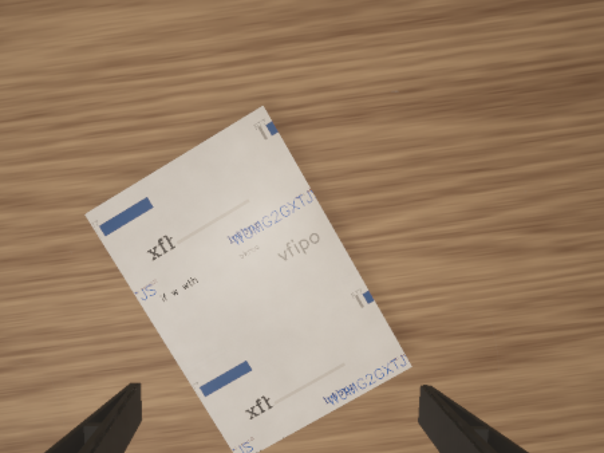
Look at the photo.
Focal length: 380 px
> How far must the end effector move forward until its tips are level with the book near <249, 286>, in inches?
Approx. 4.7 in.
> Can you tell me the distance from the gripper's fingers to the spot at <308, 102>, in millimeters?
About 191 mm straight-line.
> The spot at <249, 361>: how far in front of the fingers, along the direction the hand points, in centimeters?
Around 11.7 cm to go.
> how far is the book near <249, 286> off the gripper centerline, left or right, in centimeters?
Close to 1.4 cm left.
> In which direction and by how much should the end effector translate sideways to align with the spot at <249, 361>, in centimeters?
Roughly 1.4 cm left.
